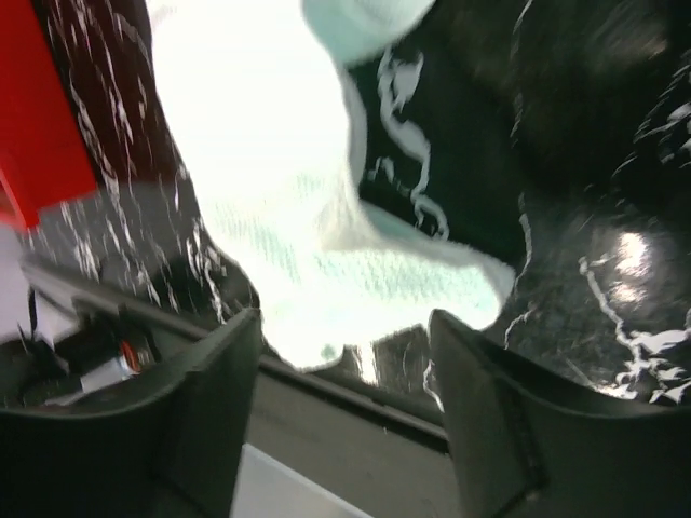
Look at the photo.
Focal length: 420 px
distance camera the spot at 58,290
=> 653 millimetres
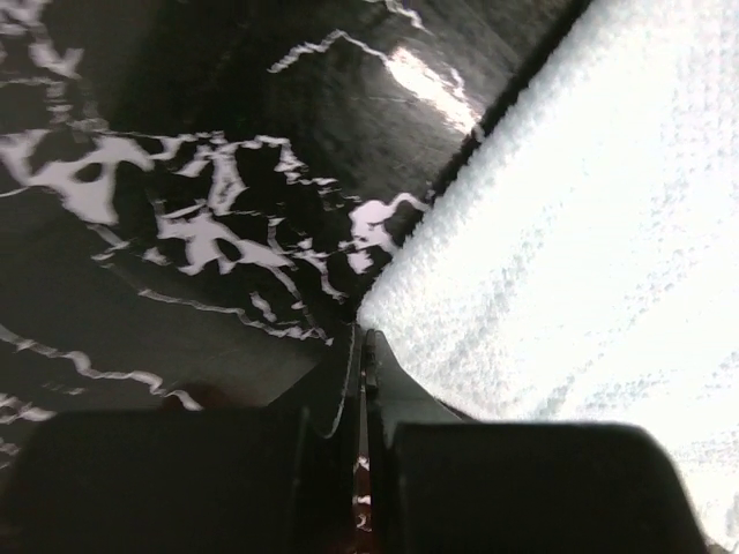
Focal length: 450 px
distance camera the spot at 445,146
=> 134 millimetres
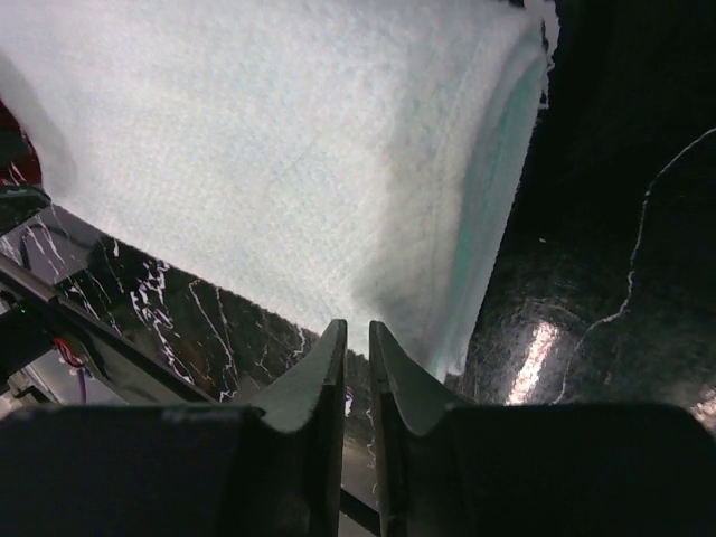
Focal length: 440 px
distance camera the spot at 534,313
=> 134 millimetres
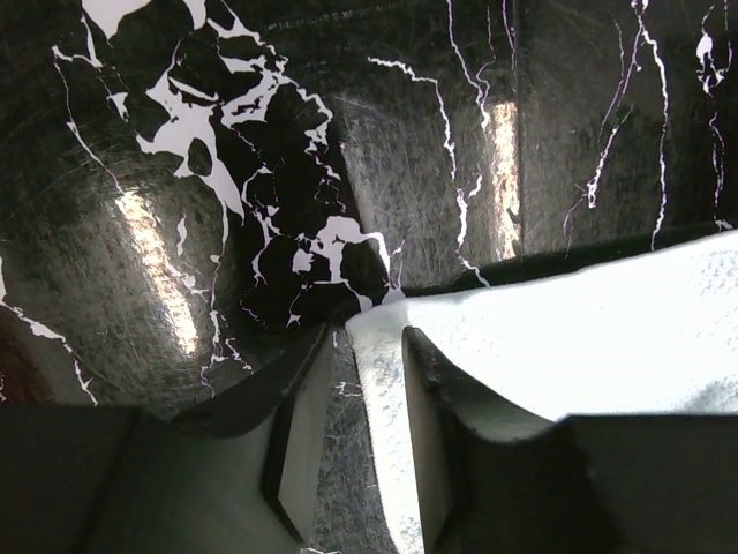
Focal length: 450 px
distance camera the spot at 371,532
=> 196 millimetres
